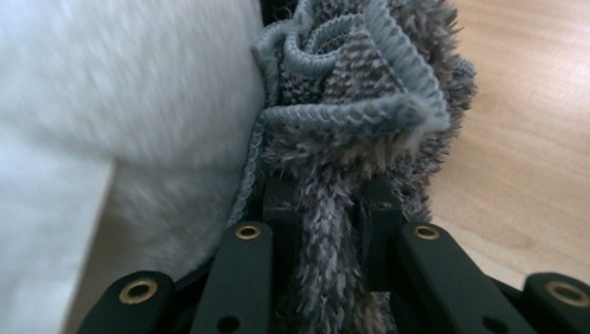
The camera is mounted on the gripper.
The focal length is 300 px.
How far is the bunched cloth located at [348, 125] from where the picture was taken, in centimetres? The camera is separated from the bunched cloth located at [348, 125] by 7.9 centimetres.
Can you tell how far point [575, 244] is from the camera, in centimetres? Point [575, 244] is at a depth of 12.1 centimetres.
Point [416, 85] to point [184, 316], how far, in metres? distance from point [416, 85] to point [184, 316] is roughly 0.074 metres
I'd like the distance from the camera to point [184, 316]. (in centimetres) The depth of point [184, 316] is 6.1 centimetres.
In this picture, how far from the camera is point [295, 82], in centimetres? In this image, the depth of point [295, 82] is roughly 9.4 centimetres.
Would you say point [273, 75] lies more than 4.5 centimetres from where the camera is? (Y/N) Y
